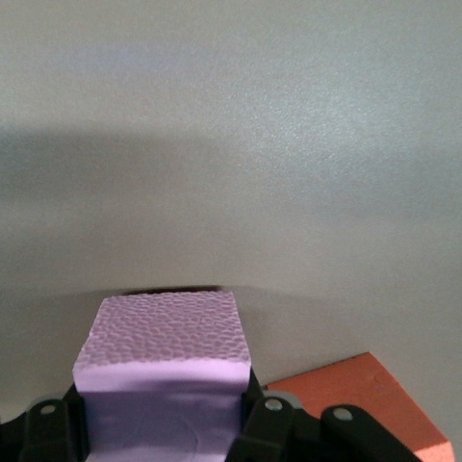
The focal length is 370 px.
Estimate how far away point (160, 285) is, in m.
0.18
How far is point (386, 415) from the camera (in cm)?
16.1
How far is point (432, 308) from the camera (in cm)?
19.5
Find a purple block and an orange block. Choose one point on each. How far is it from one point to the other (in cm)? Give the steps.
Purple block: at (161, 371), depth ≈ 11.8 cm
Orange block: at (358, 380), depth ≈ 18.4 cm
Gap across the image ≈ 9.7 cm
Depth gap = 18.4 - 11.8 = 6.6 cm
Straight-line distance = sqrt(gap across the image^2 + depth gap^2) = sqrt(9.7^2 + 6.6^2) = 11.7 cm
